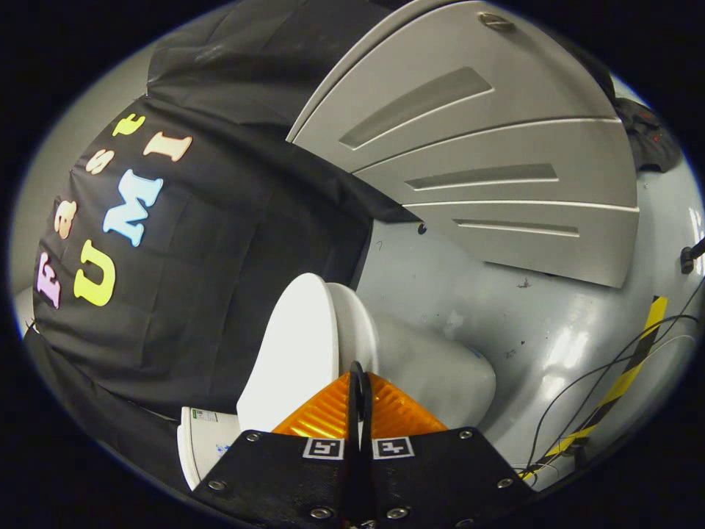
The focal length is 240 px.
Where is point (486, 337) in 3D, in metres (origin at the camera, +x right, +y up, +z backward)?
(0.312, -0.194, -0.476)

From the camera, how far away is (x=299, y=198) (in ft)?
3.498

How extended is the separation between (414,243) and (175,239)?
995 mm

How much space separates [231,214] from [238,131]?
47.8 cm

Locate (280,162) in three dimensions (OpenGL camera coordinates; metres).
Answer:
(-0.339, 0.550, -0.999)

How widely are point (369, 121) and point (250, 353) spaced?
3.547 feet

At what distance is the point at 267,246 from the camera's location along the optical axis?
1.009m

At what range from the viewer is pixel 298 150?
97.4 cm

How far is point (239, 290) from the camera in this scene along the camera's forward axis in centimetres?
95.7

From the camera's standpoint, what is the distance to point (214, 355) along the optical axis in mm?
881

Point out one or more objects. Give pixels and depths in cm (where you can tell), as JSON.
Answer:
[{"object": "grey drawer cabinet", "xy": [496, 176]}, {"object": "black cloth wall", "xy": [217, 264], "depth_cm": 92.4}, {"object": "grey-white bowl", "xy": [434, 378]}, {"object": "shiny grey floor", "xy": [548, 323], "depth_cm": 36.7}]

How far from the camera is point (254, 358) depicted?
3.129 feet

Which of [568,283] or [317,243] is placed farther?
[317,243]

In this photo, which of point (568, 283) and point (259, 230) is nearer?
point (568, 283)

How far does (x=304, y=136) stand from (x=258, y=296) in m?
0.863

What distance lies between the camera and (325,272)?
1.104 m

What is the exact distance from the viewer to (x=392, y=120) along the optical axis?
189mm

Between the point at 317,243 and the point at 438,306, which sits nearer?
the point at 438,306
